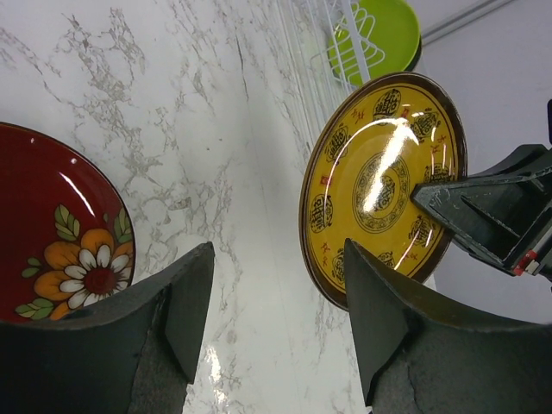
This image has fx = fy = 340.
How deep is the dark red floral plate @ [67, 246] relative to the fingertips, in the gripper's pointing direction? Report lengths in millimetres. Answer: 45 millimetres
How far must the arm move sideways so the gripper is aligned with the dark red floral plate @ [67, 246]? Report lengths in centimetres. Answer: left 14.3 centimetres
